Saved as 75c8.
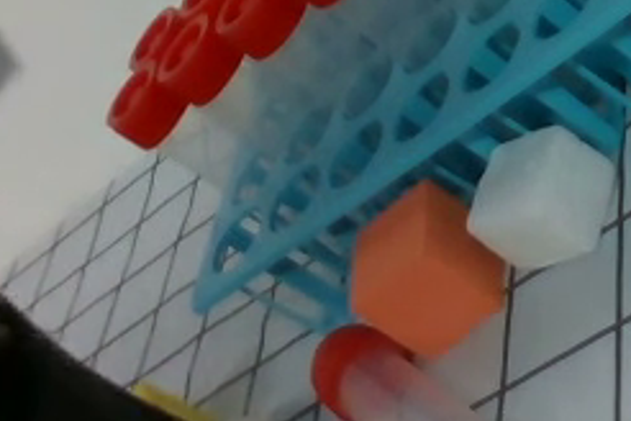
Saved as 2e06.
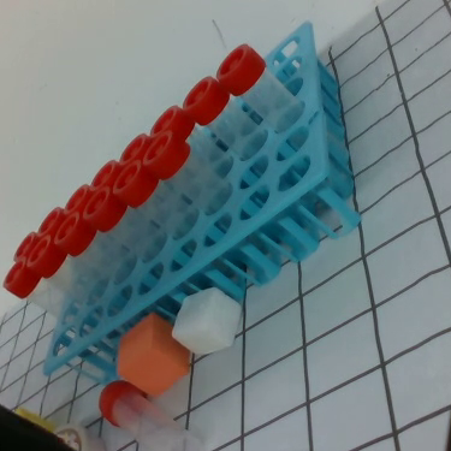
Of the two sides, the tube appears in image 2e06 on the left.
